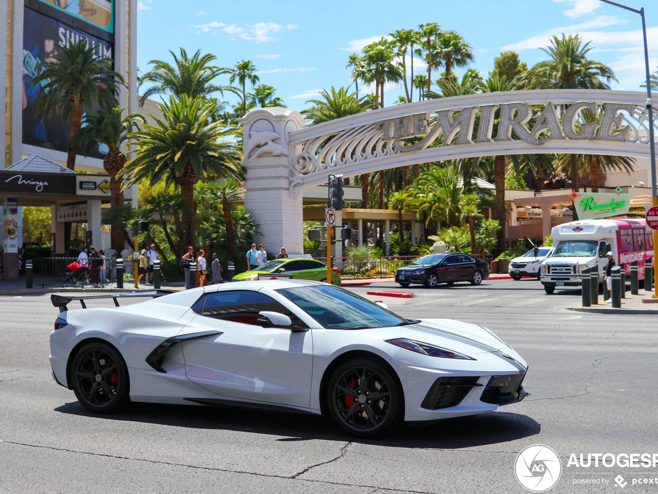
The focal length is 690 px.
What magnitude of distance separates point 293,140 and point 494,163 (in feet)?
44.6

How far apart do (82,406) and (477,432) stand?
3.92 m

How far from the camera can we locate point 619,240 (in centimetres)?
2535

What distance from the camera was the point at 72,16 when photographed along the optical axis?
48.1m

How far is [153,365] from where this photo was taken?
6454 mm

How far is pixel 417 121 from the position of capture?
33.9 m

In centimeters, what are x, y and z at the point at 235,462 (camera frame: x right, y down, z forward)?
(-70, 161, 516)

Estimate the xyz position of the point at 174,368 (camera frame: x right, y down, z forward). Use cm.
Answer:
(-143, 113, 641)

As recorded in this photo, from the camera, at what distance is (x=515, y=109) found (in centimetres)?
3344

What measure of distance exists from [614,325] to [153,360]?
1159 cm

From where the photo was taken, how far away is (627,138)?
31.9m

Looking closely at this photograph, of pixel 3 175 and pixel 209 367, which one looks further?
pixel 3 175

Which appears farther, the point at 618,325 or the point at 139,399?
the point at 618,325

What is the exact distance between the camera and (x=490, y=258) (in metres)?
42.6

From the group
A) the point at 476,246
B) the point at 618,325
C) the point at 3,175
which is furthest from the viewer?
the point at 476,246

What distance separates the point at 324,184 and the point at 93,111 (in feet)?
71.9

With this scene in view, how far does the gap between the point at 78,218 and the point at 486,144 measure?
23.2 metres

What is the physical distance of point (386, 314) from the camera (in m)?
6.69

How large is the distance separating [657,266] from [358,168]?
1778 centimetres

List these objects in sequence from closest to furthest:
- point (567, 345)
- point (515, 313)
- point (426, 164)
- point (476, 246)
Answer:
point (567, 345) < point (515, 313) < point (476, 246) < point (426, 164)

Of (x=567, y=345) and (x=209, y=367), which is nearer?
(x=209, y=367)

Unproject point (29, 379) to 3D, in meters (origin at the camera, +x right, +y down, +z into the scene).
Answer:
(-3.85, 1.70, 8.84)

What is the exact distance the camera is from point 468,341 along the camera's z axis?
6.06 metres
